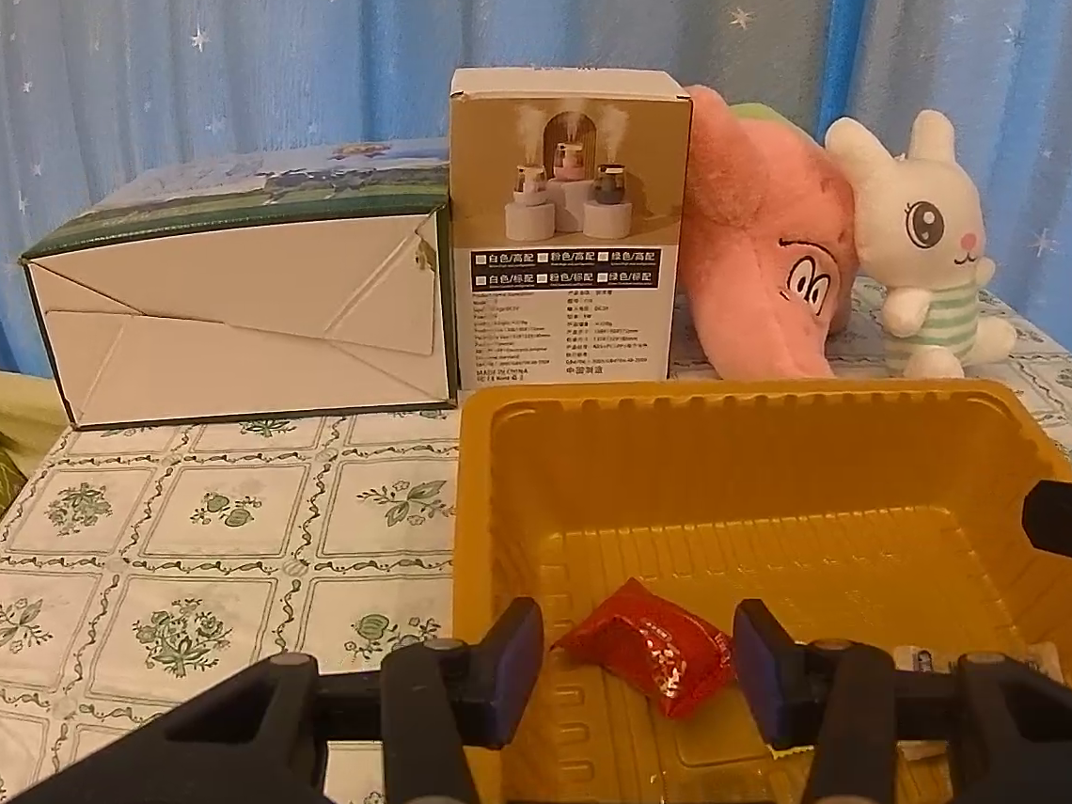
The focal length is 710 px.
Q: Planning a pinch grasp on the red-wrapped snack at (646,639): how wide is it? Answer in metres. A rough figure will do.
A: 0.03
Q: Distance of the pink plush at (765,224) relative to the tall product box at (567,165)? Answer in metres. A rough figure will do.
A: 0.13
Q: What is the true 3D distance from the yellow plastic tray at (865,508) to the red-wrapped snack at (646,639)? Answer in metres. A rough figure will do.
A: 0.16
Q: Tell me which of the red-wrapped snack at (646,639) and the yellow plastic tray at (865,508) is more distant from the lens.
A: yellow plastic tray
